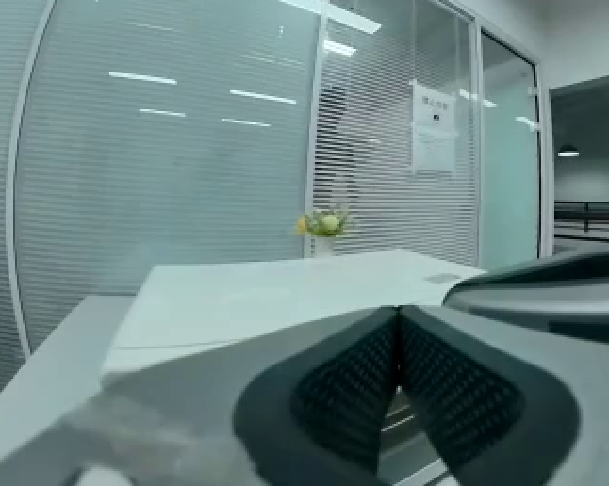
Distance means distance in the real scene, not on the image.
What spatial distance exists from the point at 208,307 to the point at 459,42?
6.047 feet

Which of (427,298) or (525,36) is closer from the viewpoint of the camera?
(427,298)

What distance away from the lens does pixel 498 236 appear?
1662 mm

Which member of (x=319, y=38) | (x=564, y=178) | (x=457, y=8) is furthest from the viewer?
(x=564, y=178)

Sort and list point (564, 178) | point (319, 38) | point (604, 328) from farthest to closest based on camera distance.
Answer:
point (564, 178) → point (319, 38) → point (604, 328)

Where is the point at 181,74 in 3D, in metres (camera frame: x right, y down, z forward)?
(-0.478, -0.571, 0.921)

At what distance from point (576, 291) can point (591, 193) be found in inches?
226.34

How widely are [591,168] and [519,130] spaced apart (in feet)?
11.651

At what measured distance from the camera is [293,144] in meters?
1.086

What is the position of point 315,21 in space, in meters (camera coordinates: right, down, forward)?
(-0.003, -0.937, 0.999)

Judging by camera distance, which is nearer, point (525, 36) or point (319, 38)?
point (319, 38)

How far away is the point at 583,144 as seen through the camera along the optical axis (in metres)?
3.142

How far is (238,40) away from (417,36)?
0.940m

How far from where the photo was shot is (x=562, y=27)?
4.186 ft

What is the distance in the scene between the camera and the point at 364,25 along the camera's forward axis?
1.061 metres

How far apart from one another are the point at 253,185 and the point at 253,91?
14.15 inches

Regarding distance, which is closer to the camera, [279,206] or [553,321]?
[553,321]

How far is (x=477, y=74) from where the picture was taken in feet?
4.255

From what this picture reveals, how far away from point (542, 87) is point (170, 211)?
272.2 cm

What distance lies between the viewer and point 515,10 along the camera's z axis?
4.304ft

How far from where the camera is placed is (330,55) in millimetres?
1051

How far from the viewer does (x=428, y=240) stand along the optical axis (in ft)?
4.532

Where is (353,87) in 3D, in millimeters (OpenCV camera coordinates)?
(191, -674, 1109)
